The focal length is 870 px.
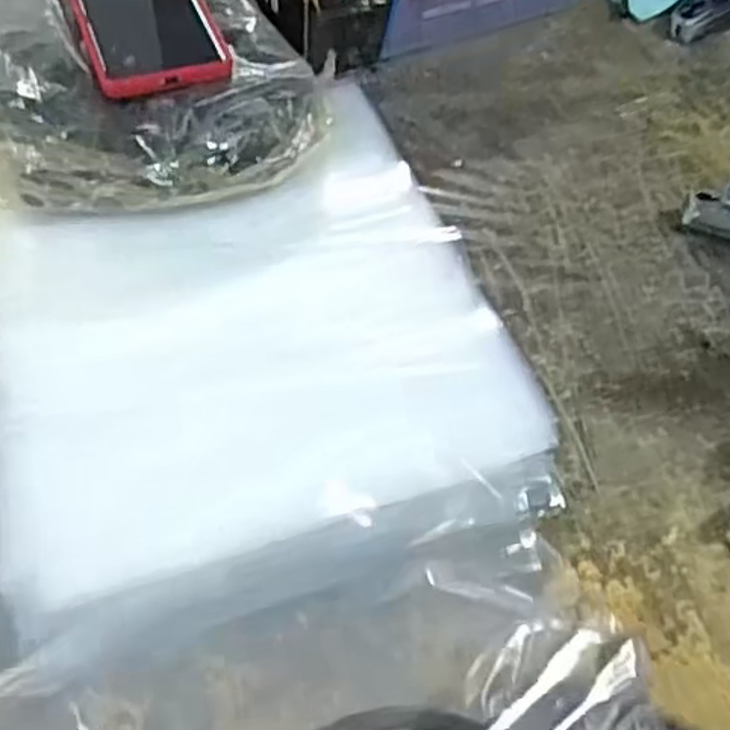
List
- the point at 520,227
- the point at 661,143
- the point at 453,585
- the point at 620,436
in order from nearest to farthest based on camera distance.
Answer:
the point at 453,585 < the point at 620,436 < the point at 520,227 < the point at 661,143

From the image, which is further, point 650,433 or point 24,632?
point 650,433

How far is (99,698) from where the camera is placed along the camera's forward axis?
14.49 inches

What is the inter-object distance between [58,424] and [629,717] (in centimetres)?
29.8

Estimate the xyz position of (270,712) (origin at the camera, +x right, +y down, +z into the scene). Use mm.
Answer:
(-41, 148, 374)

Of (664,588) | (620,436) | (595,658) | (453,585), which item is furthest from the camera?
(620,436)

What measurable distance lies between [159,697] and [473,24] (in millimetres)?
499

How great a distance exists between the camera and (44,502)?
417 millimetres

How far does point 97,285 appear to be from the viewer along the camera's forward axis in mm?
493

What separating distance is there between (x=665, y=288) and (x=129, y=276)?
321mm

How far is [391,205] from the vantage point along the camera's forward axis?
1.775ft

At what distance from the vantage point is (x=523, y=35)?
0.664 meters

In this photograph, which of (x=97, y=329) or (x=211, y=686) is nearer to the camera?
(x=211, y=686)

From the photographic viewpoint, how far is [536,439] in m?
0.455

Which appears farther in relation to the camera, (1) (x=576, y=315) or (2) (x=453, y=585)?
(1) (x=576, y=315)

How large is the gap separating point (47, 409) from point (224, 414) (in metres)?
0.093

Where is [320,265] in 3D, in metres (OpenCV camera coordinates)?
(-0.027, -0.060, 0.525)

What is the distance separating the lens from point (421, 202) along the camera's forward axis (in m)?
0.542

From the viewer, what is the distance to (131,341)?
1.593 feet

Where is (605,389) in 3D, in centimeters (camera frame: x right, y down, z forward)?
(13.2, 1.3, 48.6)

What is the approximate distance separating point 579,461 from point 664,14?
0.420m

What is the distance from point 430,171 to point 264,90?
0.408ft

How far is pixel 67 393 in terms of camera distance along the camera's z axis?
1.498 feet
